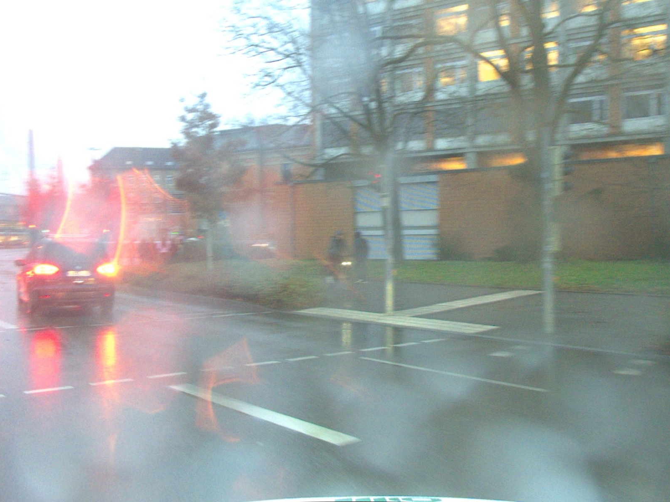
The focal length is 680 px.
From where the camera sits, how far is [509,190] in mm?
35691

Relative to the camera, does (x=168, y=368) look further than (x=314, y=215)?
No

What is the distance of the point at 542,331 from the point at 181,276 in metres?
14.0

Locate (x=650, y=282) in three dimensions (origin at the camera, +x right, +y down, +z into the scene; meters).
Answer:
(8.72, 0.82, 18.48)

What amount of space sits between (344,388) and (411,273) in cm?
1766

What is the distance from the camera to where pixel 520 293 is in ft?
58.0

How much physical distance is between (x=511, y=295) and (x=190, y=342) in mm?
9289

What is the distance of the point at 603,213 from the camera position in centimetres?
3288

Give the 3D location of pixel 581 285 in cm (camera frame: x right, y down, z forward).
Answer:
(683, 91, 1852)

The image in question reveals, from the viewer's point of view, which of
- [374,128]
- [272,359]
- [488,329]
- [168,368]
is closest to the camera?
[168,368]

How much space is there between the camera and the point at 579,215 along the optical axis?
1320 inches

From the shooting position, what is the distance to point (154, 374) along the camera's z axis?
8.32 meters

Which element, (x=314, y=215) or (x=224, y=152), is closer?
(x=224, y=152)

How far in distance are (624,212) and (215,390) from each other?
2939 centimetres

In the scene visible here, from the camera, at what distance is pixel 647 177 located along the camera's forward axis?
2691 cm

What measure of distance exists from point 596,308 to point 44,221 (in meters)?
30.2

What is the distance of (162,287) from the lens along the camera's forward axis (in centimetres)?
2443

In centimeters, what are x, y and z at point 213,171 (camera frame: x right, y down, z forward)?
(-384, -241, 2153)

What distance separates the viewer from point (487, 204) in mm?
36458

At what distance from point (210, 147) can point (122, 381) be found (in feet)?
45.5

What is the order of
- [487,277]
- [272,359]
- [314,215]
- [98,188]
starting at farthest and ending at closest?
1. [314,215]
2. [98,188]
3. [487,277]
4. [272,359]

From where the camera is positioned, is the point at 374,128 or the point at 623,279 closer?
the point at 623,279

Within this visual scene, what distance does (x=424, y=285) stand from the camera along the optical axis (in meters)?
21.1
